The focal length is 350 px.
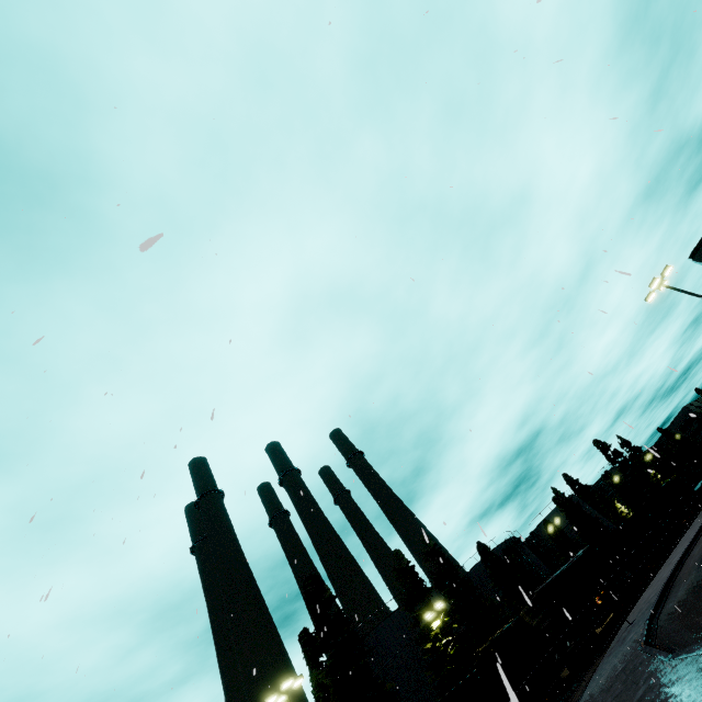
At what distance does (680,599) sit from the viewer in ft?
62.0

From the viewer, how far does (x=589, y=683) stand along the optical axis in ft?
67.4

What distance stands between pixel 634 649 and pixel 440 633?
19682 millimetres

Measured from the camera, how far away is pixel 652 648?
47.4 feet

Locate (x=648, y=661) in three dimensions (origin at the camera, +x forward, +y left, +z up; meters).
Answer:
(13.55, -11.50, -12.01)

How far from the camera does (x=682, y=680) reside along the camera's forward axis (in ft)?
31.0

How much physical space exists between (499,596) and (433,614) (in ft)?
67.1

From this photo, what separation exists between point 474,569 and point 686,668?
156 feet

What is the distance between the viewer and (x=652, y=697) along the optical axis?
10.5 metres

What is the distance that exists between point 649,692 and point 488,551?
135 ft

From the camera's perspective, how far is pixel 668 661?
456 inches

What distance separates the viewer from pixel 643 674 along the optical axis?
12969 mm

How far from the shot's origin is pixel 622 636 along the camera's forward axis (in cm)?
2302

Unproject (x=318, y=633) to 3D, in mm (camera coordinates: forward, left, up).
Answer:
(33750, 3111, -27158)

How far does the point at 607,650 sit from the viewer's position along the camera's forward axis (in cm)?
2509

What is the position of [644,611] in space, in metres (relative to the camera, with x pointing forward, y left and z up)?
(23.11, -19.32, -17.15)
